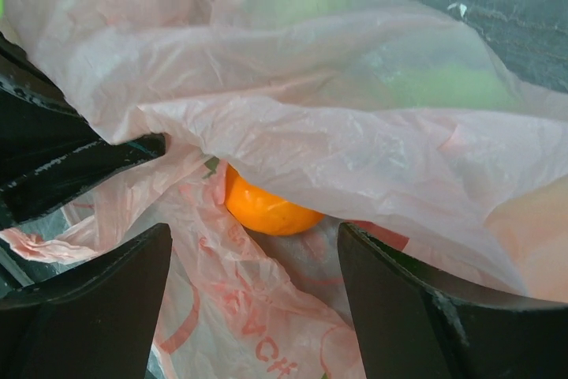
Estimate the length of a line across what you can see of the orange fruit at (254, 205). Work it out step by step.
True span ≈ 5.1 cm
Opposite edges: (225, 190), (303, 231)
Span in pixels = √((303 - 225)² + (231 - 190)²) = 88 px
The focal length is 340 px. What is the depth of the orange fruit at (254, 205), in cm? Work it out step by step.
Distance from the camera = focal length · true span / span in pixels = 340 · 5.1 / 88 = 19.7 cm
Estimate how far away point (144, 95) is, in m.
0.14
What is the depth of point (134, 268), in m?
0.10
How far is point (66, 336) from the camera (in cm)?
6.8
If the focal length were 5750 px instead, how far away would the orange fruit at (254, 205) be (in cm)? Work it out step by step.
Distance from the camera = focal length · true span / span in pixels = 5750 · 5.1 / 88 = 333.2 cm
